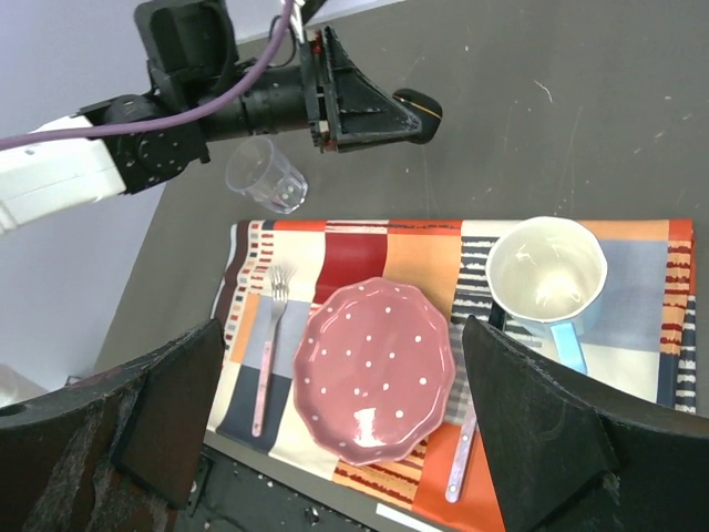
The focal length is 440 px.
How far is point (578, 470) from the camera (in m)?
0.075
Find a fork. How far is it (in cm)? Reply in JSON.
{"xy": [279, 279], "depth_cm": 59.4}
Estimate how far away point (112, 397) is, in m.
0.080
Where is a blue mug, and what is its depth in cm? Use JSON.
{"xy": [547, 266], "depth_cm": 38.2}
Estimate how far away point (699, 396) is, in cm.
33.5
